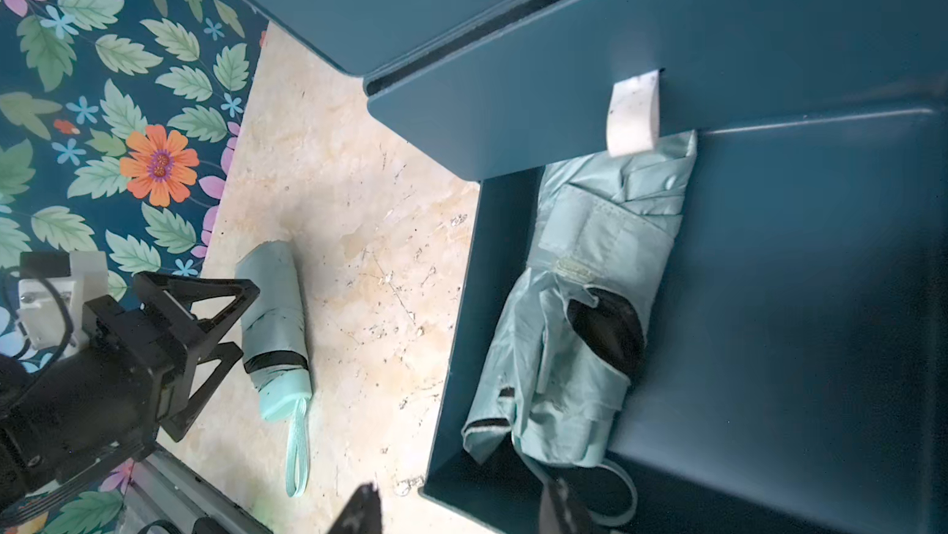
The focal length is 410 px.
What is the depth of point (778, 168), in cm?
19.1
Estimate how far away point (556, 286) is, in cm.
18.1
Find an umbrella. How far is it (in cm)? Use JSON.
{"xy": [273, 320], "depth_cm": 36.9}
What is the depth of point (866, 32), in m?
0.10
